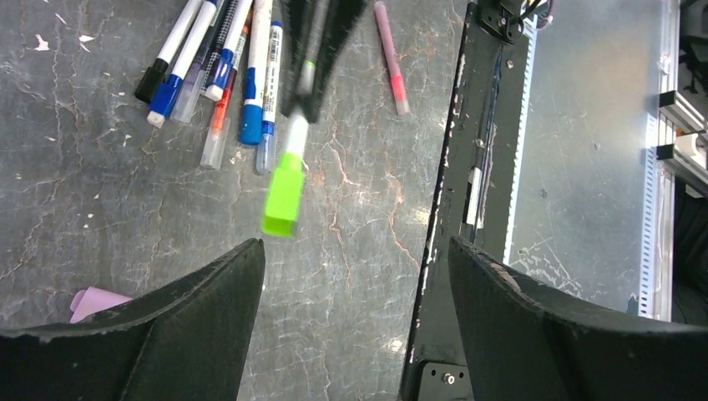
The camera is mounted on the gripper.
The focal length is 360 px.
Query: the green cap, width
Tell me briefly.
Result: The green cap is approximately 12 millimetres in width.
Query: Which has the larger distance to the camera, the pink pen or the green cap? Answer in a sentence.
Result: When the pink pen and the green cap are compared by camera distance, the farther is the pink pen.
